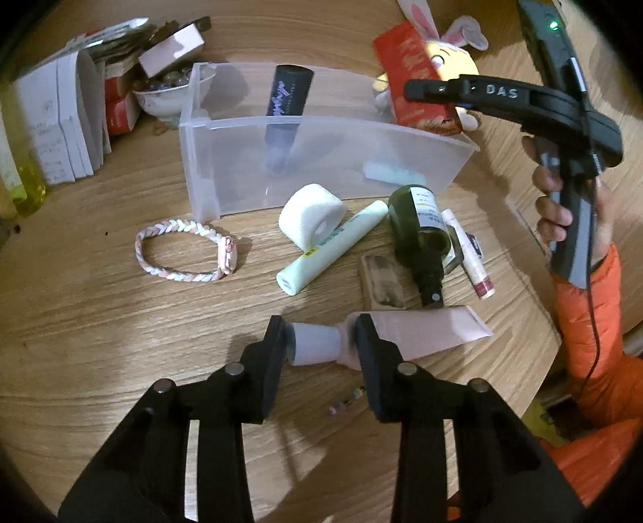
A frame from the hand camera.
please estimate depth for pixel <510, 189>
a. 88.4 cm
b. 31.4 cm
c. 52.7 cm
b
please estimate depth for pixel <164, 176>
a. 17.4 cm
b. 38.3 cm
a
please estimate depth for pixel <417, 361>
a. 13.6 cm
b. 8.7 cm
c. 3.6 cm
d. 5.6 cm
a
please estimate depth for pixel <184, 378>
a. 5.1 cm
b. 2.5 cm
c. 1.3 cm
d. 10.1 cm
d
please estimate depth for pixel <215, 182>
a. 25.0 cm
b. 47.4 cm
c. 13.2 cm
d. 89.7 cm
c
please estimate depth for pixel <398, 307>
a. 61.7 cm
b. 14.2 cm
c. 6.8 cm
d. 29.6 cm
b
